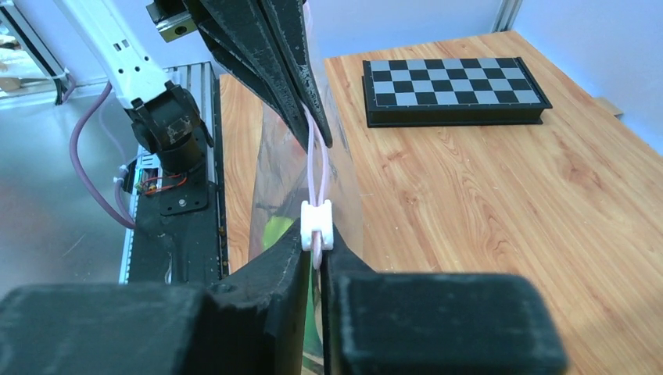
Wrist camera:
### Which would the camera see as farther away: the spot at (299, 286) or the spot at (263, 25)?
The spot at (263, 25).

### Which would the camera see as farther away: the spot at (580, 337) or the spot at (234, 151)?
The spot at (234, 151).

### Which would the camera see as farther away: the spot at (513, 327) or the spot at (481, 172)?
The spot at (481, 172).

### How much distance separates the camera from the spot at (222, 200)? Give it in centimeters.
About 52.1 cm.

